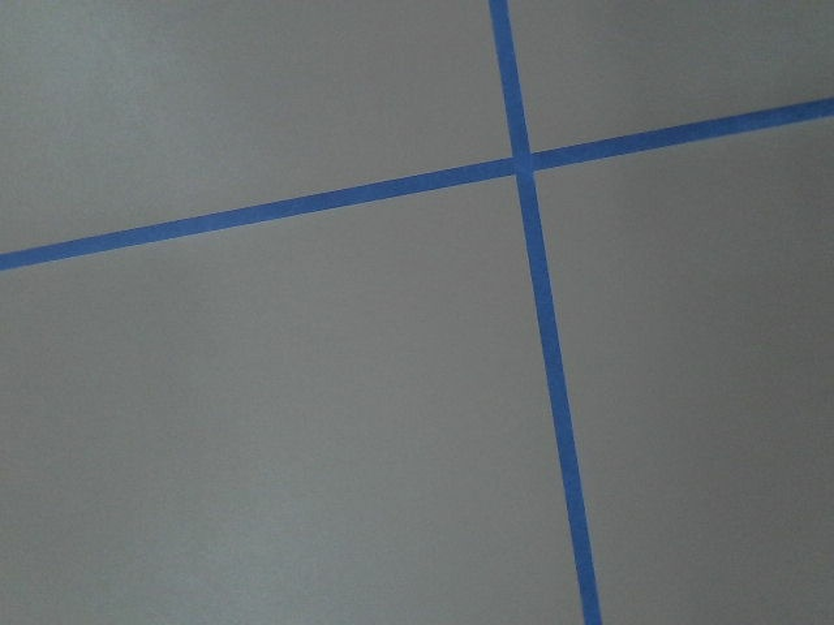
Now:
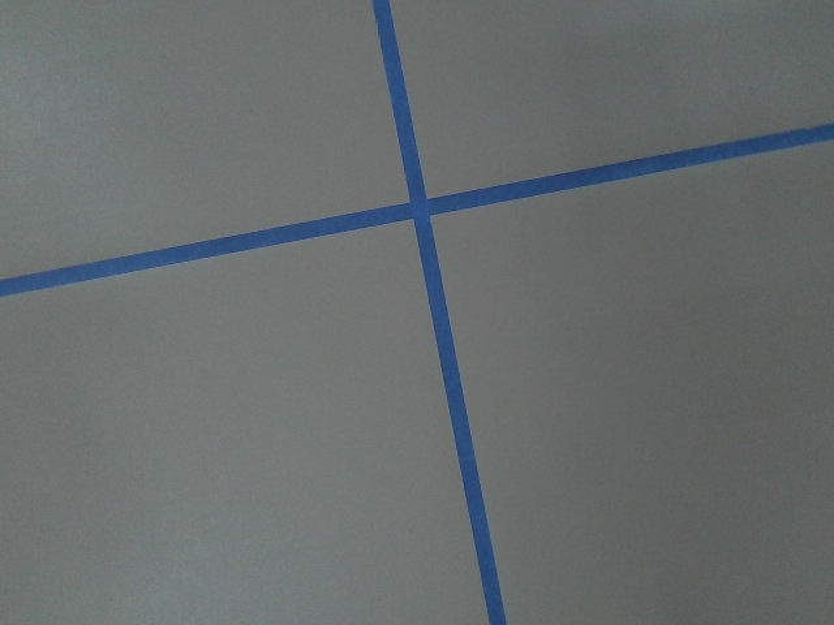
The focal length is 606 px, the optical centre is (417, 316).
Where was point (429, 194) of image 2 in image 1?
[533, 148]
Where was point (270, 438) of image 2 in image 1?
[361, 399]
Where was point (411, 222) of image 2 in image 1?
[513, 178]
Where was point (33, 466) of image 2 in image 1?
[131, 418]
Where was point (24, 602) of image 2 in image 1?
[121, 549]
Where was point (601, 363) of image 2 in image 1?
[716, 333]
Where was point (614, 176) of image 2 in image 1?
[739, 129]
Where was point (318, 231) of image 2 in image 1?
[415, 187]
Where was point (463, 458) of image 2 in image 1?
[560, 429]
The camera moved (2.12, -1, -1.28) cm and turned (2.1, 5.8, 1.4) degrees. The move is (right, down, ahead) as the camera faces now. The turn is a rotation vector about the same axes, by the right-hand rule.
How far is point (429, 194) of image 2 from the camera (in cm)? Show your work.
In image 1: (533, 148)
Lens distortion: small
With the camera's turn undone = (533, 148) rotated by (-2.1, -5.8, -1.4) degrees = (466, 172)
Shift in x = 466 - 429 = 37 px
Pixels from centre = 466 - 417 = 49 px
Depth = (focal length × move right - pixels from centre × move ahead) / shift = (606 × 2.12 - 49 × (-1.28)) / 37 = (1284.72 - (-62.72)) / 37 = 1347.44 / 37 = 36.4 cm
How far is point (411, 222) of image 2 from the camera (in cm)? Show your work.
In image 1: (513, 178)
Lens distortion: small
With the camera's turn undone = (513, 178) rotated by (-2.1, -5.8, -1.4) degrees = (447, 201)
Shift in x = 447 - 411 = 36 px
Pixels from centre = 447 - 417 = 30 px
Depth = (focal length × move right - pixels from centre × move ahead) / shift = (606 × 2.12 - 30 × (-1.28)) / 36 = (1284.72 - (-38.4)) / 36 = 1323.12 / 36 = 36.8 cm
